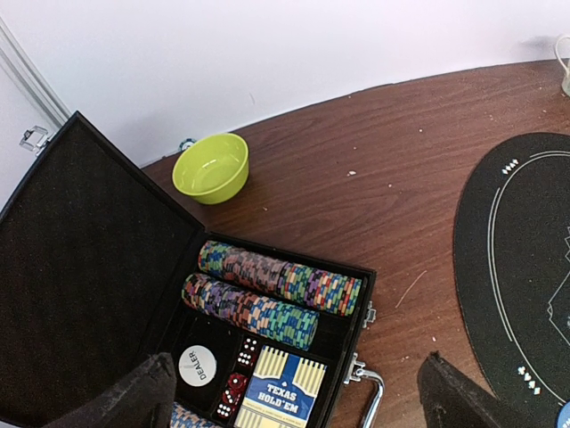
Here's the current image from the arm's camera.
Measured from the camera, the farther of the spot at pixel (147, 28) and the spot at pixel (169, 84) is the spot at pixel (169, 84).
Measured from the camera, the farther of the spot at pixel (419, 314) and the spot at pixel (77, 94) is the spot at pixel (77, 94).
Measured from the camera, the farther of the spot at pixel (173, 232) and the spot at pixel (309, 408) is the spot at pixel (173, 232).
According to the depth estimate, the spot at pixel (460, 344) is 26cm from the camera.
